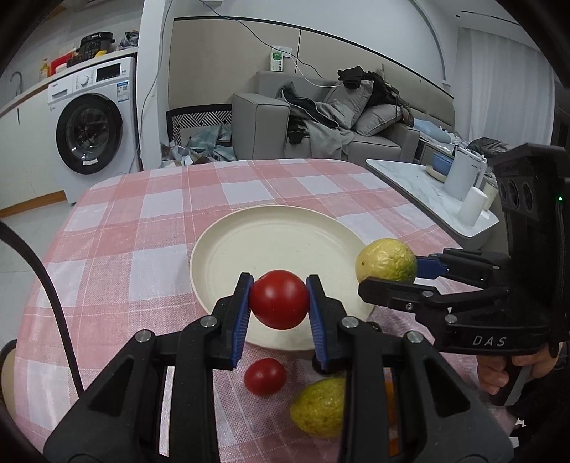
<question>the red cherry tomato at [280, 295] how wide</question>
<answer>It's about 3.0 cm across.</answer>
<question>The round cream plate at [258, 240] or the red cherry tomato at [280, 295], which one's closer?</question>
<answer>The red cherry tomato is in front.</answer>
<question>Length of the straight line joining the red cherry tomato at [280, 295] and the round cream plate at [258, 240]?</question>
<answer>About 17.0 cm.</answer>
